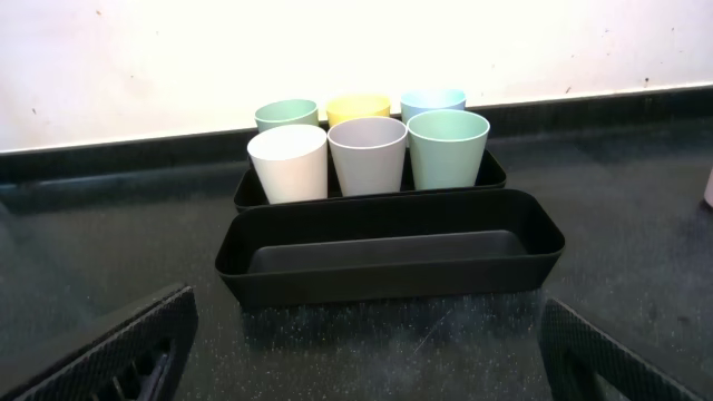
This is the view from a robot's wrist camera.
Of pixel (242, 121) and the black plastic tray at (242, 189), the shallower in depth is the black plastic tray at (242, 189).
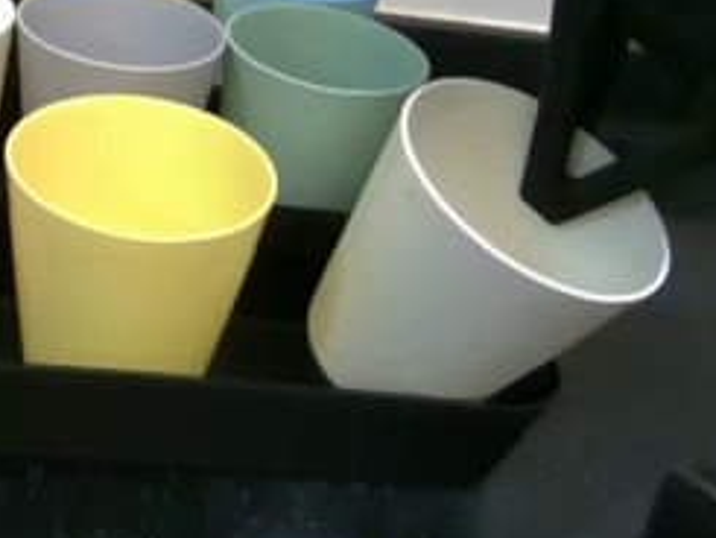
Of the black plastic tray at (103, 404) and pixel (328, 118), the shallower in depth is the black plastic tray at (103, 404).
